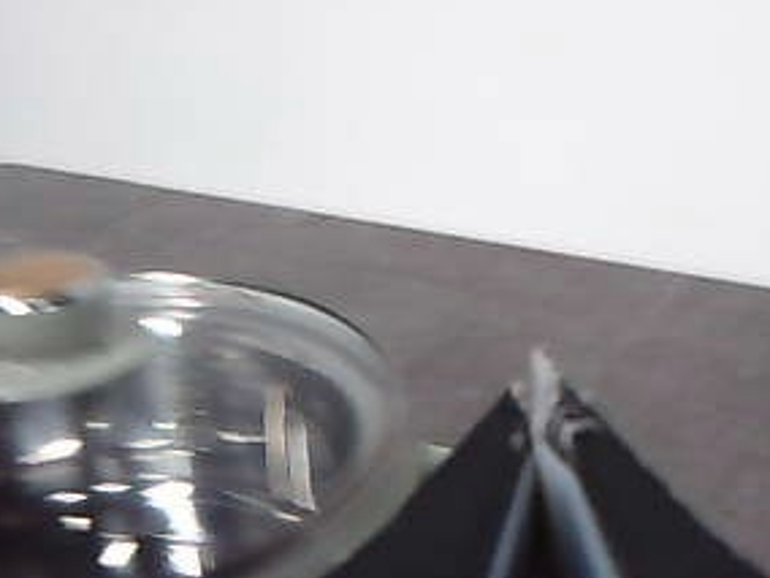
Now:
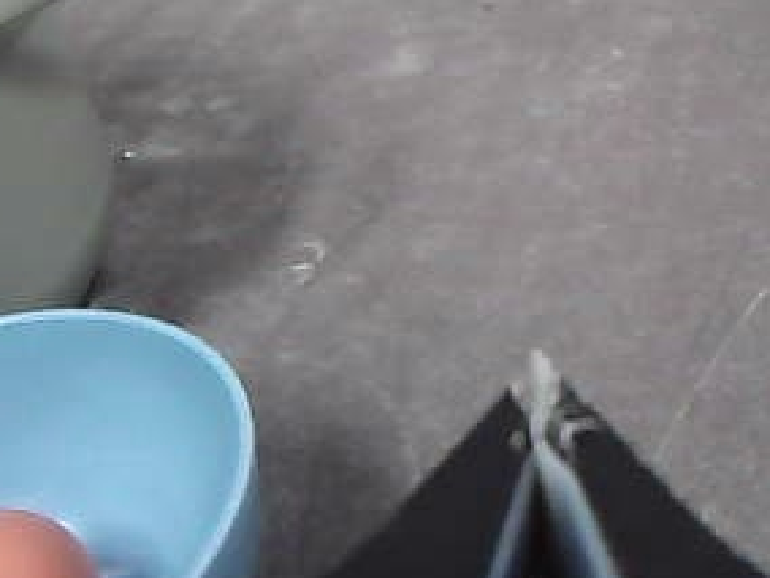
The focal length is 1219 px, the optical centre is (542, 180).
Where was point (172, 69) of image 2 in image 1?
hidden
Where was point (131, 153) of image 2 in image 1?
out of view
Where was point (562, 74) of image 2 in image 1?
out of view
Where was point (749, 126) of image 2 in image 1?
out of view
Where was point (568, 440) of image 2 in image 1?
on the gripper
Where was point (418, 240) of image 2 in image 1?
out of view
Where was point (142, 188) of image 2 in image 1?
out of view
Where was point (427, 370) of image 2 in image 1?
out of view
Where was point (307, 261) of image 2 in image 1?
out of view
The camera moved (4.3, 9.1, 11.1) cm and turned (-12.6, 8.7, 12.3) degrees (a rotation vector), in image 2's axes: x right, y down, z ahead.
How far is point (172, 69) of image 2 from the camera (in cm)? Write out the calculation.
Match in image 1: hidden, so can't triangulate
Depth by eye ≈ 51.5 cm
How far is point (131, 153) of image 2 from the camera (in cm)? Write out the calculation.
Match in image 1: out of view, so can't triangulate
Depth by eye ≈ 45.8 cm
